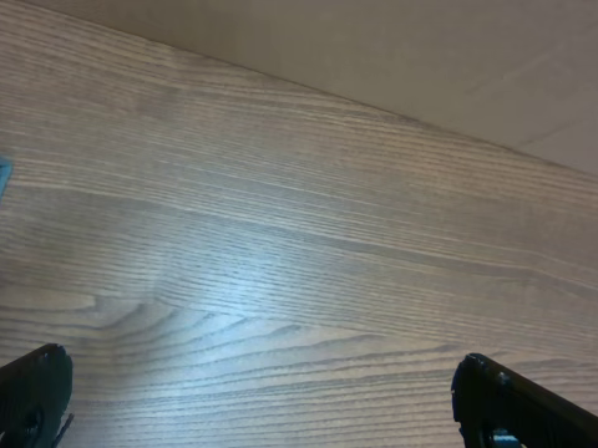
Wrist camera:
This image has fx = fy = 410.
Q1. How far is the plain brown board seen at (528,74) from where the fingertips are? Report lengths in m.
A1. 0.411 meters.

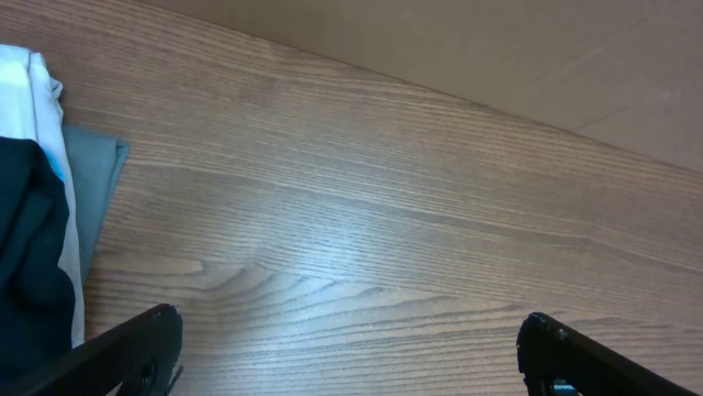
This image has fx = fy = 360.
Q2. How far is the dark fabric seen at (37,300) from where the fingertips are? Report lengths in m.
A2. 0.238 meters.

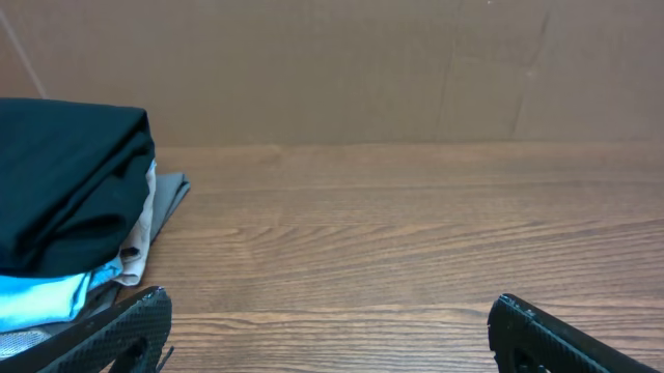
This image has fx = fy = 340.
Q3. How far is the dark fabric seen at (77,146) from where the fingertips are? Report lengths in m.
A3. 0.332 meters.

